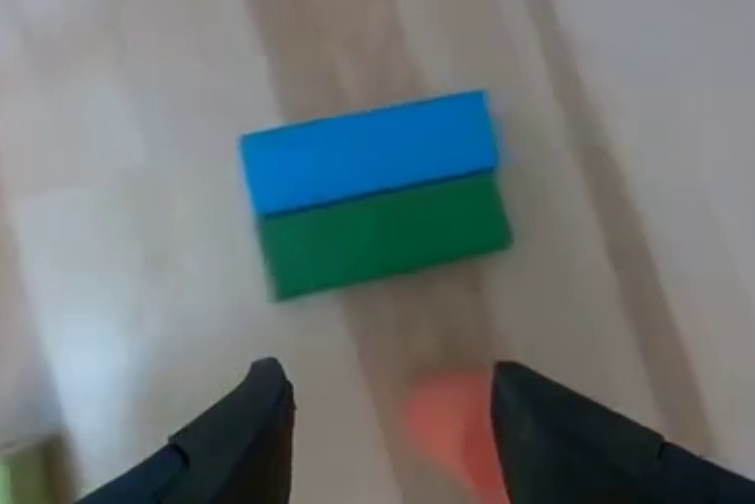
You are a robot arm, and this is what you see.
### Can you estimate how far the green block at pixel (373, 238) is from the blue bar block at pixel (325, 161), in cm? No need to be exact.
3 cm

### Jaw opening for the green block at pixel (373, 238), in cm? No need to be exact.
2 cm

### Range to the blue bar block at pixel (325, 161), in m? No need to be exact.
0.18 m

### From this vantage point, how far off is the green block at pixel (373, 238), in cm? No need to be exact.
18 cm

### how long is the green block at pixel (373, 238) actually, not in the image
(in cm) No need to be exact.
7 cm

